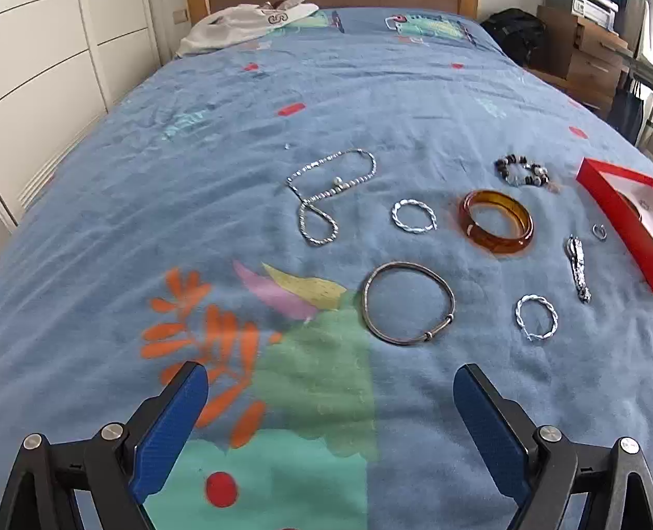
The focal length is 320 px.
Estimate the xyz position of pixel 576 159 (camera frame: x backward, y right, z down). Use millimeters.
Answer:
(-362, 384, -168)

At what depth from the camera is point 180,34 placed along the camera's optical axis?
1.36 metres

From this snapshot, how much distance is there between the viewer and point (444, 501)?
0.436ft

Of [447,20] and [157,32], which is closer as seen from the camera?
[447,20]

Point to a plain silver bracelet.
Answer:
(407, 302)

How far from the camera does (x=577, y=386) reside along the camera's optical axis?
166mm

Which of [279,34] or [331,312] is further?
[279,34]

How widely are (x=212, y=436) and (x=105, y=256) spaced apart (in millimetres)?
214

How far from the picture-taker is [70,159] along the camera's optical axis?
0.48m

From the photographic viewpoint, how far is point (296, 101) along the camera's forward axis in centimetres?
46.5

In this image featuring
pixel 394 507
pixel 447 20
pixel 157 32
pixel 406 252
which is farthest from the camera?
pixel 157 32

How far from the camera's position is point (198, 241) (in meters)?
0.26

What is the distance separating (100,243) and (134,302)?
0.352ft

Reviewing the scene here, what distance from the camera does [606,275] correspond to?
219 mm

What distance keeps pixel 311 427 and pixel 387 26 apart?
4.587 feet

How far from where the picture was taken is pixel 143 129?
0.48 m

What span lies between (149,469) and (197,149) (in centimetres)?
40.1

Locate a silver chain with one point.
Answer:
[332,193]

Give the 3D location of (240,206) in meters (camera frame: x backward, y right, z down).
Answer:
(-0.290, -0.080, -0.055)
